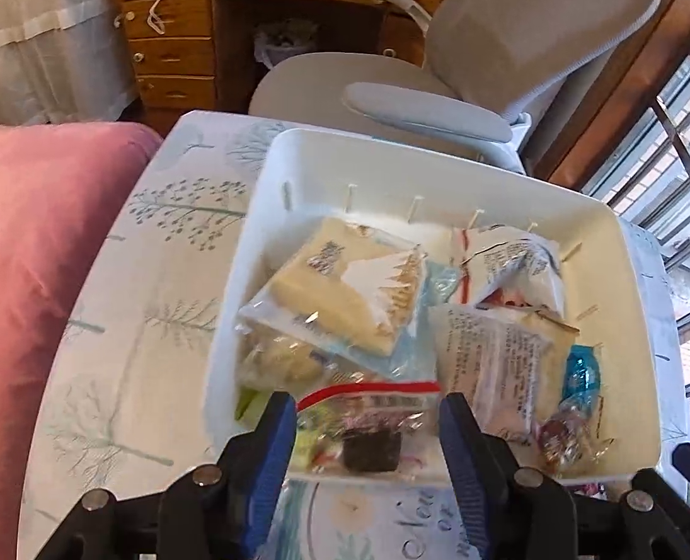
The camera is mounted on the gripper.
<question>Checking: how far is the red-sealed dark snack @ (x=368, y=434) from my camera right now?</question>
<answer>The depth is 9.2 inches.</answer>
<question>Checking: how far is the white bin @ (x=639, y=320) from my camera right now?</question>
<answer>The depth is 9.9 inches.</answer>
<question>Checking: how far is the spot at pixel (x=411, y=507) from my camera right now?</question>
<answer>The depth is 9.8 inches.</answer>
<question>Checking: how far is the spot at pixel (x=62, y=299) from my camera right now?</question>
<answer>The depth is 18.1 inches.</answer>
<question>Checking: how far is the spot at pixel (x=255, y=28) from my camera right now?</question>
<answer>The depth is 48.1 inches.</answer>
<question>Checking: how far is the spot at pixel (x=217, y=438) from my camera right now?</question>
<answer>The depth is 7.9 inches.</answer>
